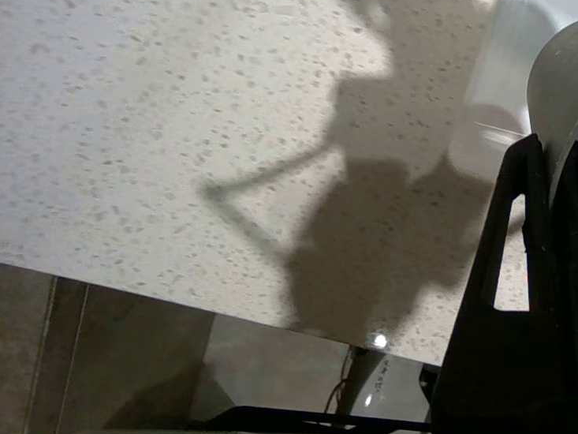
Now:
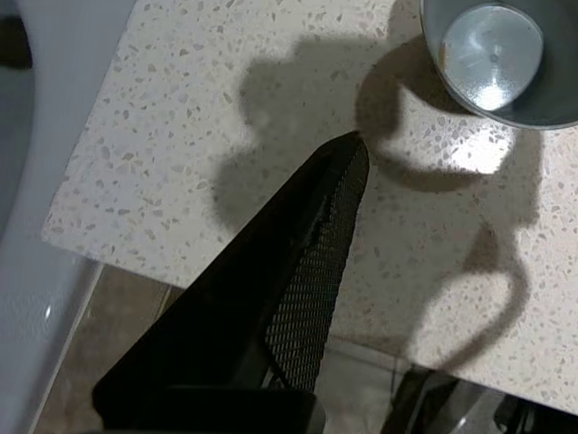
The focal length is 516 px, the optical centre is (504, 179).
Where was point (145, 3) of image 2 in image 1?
out of view
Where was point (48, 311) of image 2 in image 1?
out of view
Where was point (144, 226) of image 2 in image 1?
out of view
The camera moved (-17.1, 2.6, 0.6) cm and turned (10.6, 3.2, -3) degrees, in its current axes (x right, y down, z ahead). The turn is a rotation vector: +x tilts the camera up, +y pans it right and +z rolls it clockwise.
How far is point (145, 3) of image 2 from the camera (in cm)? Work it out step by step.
Same point in image 1: out of view, so can't triangulate
Depth by eye ≈ 24.2 cm
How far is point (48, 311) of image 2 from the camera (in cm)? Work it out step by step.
Same point in image 1: out of view, so can't triangulate
Depth by eye ≈ 45.4 cm
